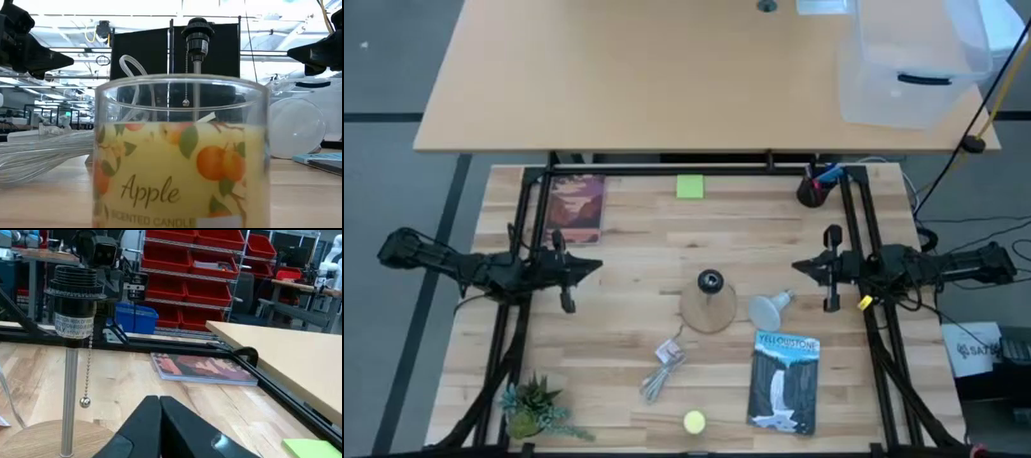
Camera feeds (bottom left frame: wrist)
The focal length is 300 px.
how much sideways and how much vertical for the gripper to target the ribbed socket seen at 75,299
A rough figure will do.
6cm to the left, then 1cm up
Forward gap along the gripper's axis between gripper tips and the ribbed socket seen at 75,299? A rough figure will do.
~15cm
